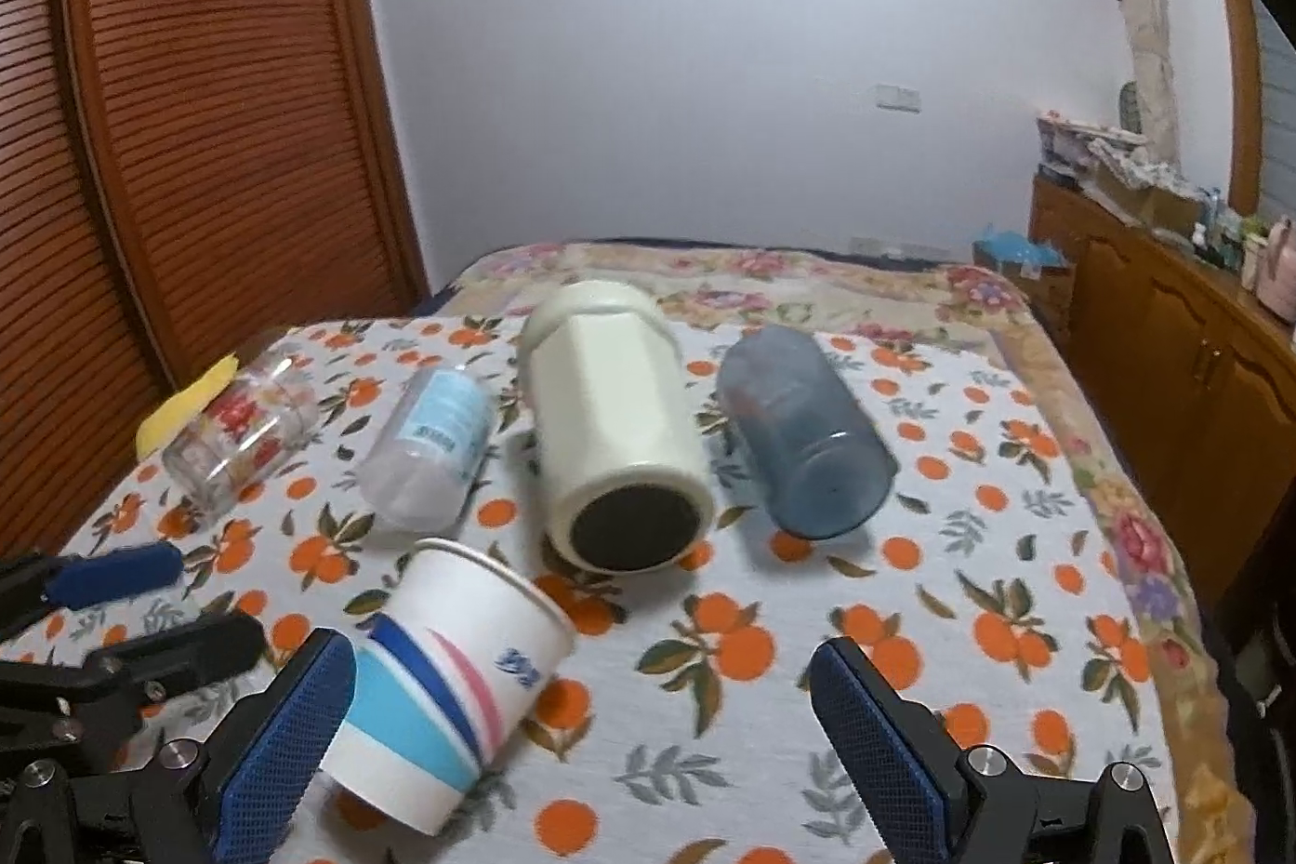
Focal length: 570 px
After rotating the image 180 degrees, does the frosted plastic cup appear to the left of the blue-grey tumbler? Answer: no
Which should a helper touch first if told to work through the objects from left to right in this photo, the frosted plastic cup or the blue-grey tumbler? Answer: the frosted plastic cup
